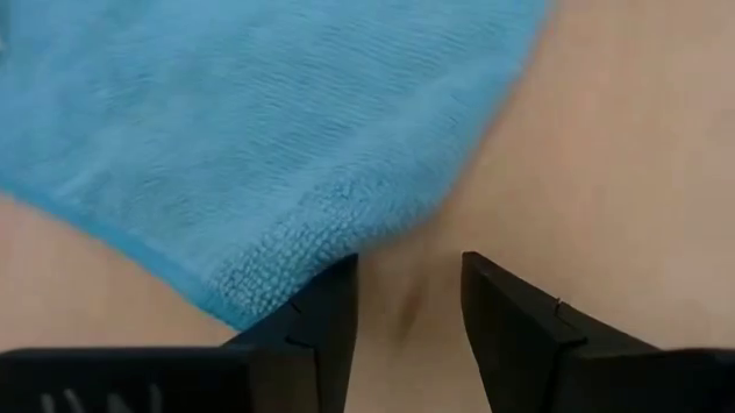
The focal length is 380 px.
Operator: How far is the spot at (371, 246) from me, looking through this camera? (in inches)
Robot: 4.1 inches
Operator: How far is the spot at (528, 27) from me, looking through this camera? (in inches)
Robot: 4.1 inches
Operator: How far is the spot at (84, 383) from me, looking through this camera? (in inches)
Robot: 1.4 inches
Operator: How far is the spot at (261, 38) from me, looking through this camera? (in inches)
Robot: 4.7 inches
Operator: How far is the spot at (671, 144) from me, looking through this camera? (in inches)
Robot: 3.8 inches
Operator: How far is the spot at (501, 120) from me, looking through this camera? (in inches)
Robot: 4.1 inches
